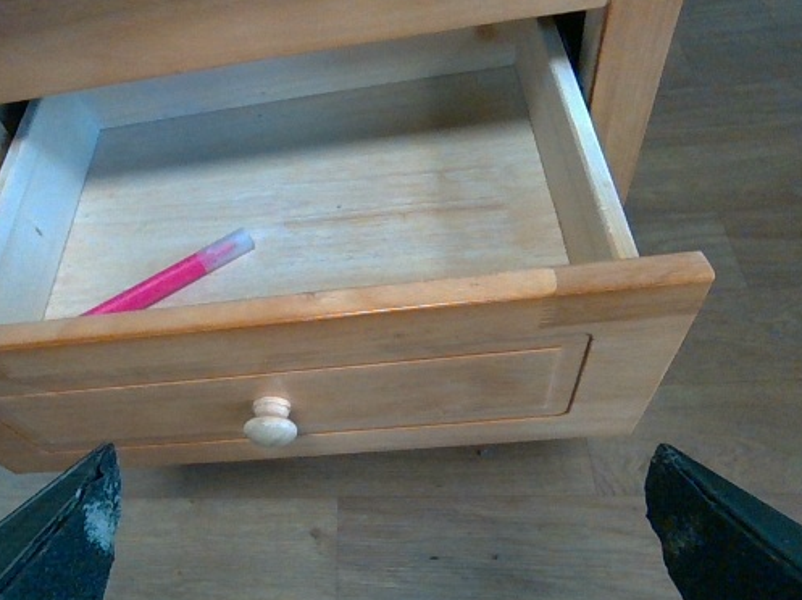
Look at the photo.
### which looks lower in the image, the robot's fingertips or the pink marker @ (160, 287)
the robot's fingertips

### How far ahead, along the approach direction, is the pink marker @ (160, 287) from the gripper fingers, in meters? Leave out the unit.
0.284

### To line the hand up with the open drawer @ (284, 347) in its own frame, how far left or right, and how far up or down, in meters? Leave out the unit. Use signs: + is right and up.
(-0.022, -0.076)

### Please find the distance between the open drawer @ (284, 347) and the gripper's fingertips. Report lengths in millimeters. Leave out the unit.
169

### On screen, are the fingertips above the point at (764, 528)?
yes

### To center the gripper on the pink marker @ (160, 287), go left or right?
left

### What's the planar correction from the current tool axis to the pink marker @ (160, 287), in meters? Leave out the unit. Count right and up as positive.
(-0.108, -0.118)

